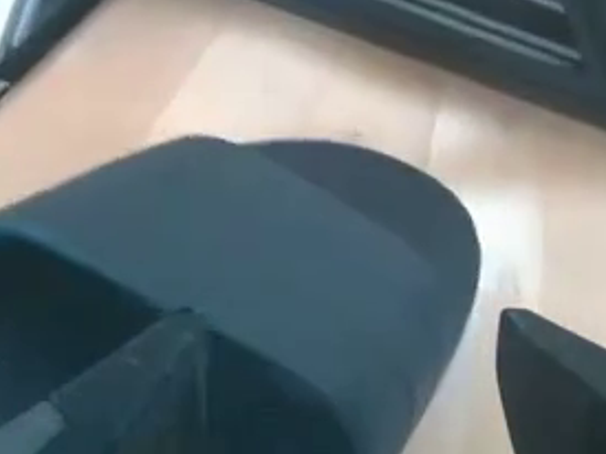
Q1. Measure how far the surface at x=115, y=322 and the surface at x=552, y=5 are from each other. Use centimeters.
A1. 25.2 centimeters.

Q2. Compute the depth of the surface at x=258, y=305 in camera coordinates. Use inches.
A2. 5.3 inches.

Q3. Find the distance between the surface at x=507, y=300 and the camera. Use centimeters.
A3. 22.0 centimeters.

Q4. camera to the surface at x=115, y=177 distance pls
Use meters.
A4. 0.152 meters.

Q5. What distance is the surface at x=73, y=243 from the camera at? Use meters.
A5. 0.130 meters.

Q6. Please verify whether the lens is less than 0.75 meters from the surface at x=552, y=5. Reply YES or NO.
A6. YES.

